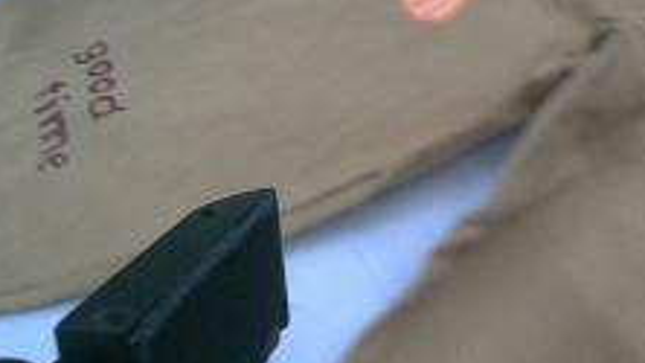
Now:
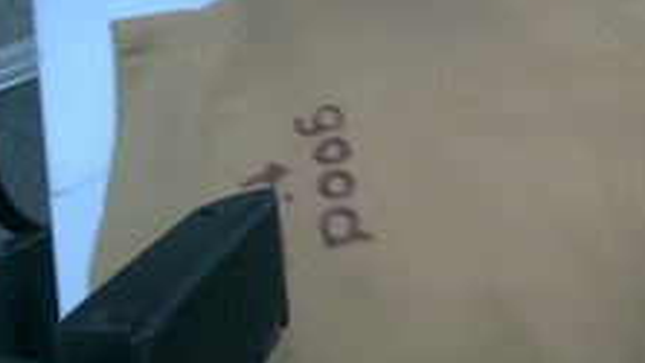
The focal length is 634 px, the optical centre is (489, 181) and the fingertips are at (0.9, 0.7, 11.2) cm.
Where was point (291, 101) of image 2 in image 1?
[71, 45]
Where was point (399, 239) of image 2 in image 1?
[146, 106]
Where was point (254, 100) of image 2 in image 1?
[42, 48]
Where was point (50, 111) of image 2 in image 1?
out of view
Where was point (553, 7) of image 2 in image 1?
out of view
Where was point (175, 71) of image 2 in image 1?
out of view
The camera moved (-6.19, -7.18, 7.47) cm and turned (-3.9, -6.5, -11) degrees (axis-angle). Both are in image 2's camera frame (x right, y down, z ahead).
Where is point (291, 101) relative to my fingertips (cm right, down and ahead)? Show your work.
Same point in image 1: (71, 45)
Lens distortion: small
Without the rotation = (71, 45) rotated by (3.9, 6.5, 11) degrees = (195, -59)
Parallax in y = -59 - 101 = -160 px
Pixels from centre = -59 - 181 = -240 px
Depth = (focal length * move down - pixels from centre * move ahead) / parallax = (634 * (-7.18) - (-240) * 7.47) / (-160) = (-4552.12 - (-1792.8)) / (-160) = -2759.32 / (-160) = 17.2 cm
Right of the camera = (x - centre x) * depth / focal length = (291 - 489) * 17.2 / 634 = -5.4 cm
Down from the camera = (y - centre y) * depth / focal length = (101 - 181) * 17.2 / 634 = -2.2 cm
Offset = (right, down, depth) - fingertips = (-5.4, -2.2, 17.2) - (0.9, 0.7, 11.2) = (-6.3, -2.9, 6.0) cm
Between the fingers? no
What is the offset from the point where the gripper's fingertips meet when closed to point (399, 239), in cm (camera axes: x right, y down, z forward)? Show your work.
Same point in image 1: (146, 106)
Lens distortion: small
Without the rotation = (146, 106) rotated by (3.9, 6.5, 11) degrees = (253, 12)
Parallax in y = 12 - 239 = -227 px
Pixels from centre = 12 - 181 = -169 px
Depth = (focal length * move down - pixels from centre * move ahead) / parallax = (634 * (-7.18) - (-169) * 7.47) / (-227) = (-4552.12 - (-1262.43)) / (-227) = -3289.69 / (-227) = 14.5 cm
Right of the camera = (x - centre x) * depth / focal length = (399 - 489) * 14.5 / 634 = -2.1 cm
Down from the camera = (y - centre y) * depth / focal length = (239 - 181) * 14.5 / 634 = 1.3 cm
Offset = (right, down, depth) - fingertips = (-2.1, 1.3, 14.5) - (0.9, 0.7, 11.2) = (-3.0, 0.6, 3.3) cm
Between the fingers? no
